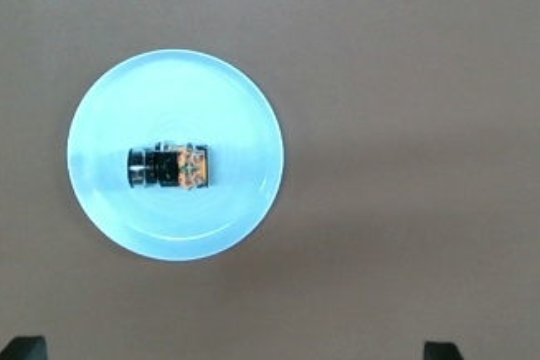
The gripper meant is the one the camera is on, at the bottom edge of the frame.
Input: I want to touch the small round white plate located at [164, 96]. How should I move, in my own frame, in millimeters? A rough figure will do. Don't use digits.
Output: left: eighty-eight millimetres / up: thirty-eight millimetres / forward: three hundred ninety-eight millimetres
